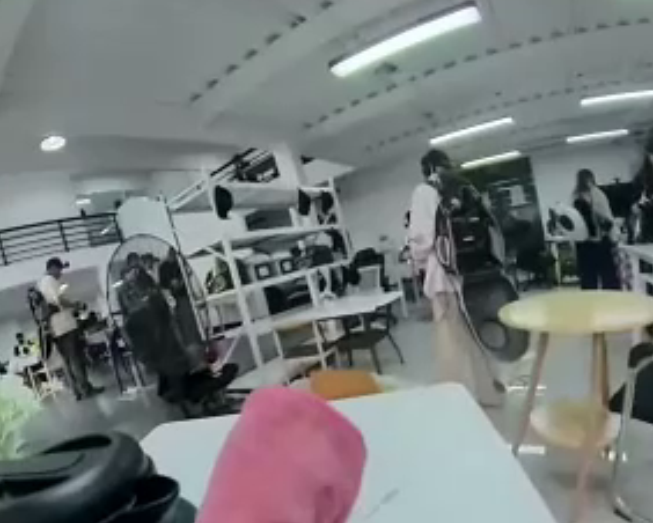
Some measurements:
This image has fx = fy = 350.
What is the depth value of the spot at <230, 295>? Answer in metres. Tell me briefly.
That's 2.80 metres.
In this picture, how far from the camera is the spot at <457, 403>? Answer in metres. Tell me briefly.
Approximately 0.59 metres.
Which lies at the greater depth: the spot at <285, 112> or the spot at <204, 385>? Tell me briefly.
The spot at <285, 112>, it's more distant.
please estimate depth for the spot at <434, 450>
Answer in metres. Tell me briefly.
Depth: 0.45 metres.
Which of the spot at <274, 105> and the spot at <265, 436> is at the front, depth-wise? Tell me briefly.
Should be the spot at <265, 436>.
